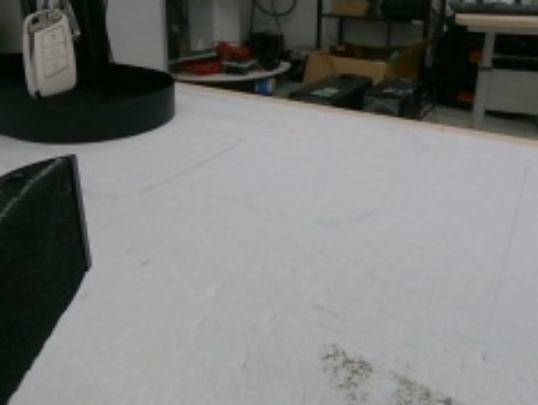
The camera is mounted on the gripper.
Question: Where along the depth axis is the white key fob, counting from the camera? [metres] Answer in JSON.
Answer: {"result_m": 0.382}

Question: What gripper opening do I need for the white key fob? [metres] Answer in JSON.
Answer: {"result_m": 0.036}

Question: Guess the length of the white key fob. [metres] Answer in JSON.
Answer: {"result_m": 0.067}

